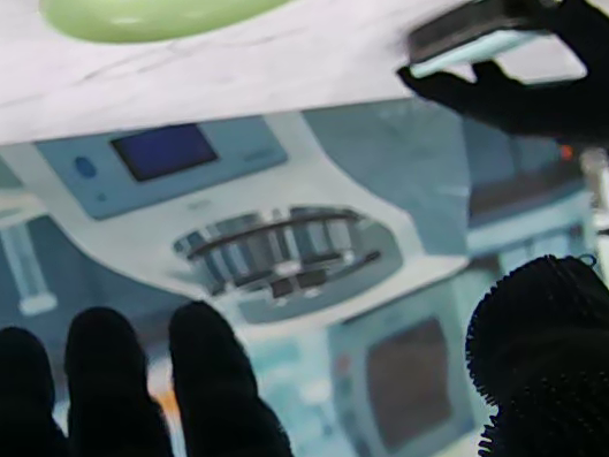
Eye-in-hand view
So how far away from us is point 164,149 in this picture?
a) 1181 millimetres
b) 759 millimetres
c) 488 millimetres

b

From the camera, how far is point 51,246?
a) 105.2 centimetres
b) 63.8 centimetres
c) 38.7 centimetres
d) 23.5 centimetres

b

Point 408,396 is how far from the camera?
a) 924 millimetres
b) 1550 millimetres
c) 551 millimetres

a

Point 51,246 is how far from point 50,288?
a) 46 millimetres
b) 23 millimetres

a

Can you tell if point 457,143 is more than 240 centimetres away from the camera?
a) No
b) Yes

a

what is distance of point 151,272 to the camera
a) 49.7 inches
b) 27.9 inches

b

